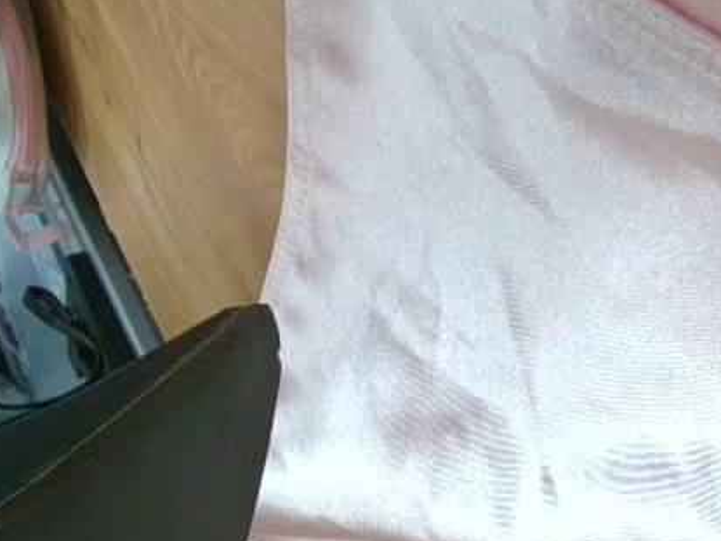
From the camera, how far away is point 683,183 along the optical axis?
0.161m

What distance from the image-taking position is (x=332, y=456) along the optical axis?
305mm

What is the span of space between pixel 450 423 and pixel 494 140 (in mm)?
72

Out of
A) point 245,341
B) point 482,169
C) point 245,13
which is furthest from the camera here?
point 245,13

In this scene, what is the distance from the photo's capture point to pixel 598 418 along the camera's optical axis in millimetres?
198

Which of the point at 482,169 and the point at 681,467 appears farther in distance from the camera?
the point at 482,169

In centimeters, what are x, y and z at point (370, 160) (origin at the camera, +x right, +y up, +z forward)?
(0.3, 2.4, 24.9)

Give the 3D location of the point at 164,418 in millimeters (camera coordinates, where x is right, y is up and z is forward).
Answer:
(-18, -14, 114)

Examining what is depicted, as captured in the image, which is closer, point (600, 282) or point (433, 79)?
point (600, 282)

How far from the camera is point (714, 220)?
6.20 inches

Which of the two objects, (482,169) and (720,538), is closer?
(720,538)

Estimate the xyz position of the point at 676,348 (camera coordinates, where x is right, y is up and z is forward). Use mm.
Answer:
(51, -13, 175)

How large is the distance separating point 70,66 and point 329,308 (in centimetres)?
28.7

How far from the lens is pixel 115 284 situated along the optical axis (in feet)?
1.853

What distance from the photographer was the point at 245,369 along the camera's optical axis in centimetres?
14.1

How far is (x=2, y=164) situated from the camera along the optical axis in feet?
1.787

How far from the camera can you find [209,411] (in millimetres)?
128

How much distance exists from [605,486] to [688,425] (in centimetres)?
3.0

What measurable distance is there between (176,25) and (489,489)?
0.207 m

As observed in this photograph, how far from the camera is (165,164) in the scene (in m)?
0.431

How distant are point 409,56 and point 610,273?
0.216 feet

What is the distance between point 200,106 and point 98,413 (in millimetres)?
277

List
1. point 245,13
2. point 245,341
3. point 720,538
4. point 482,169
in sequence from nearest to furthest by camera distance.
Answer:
1. point 245,341
2. point 720,538
3. point 482,169
4. point 245,13
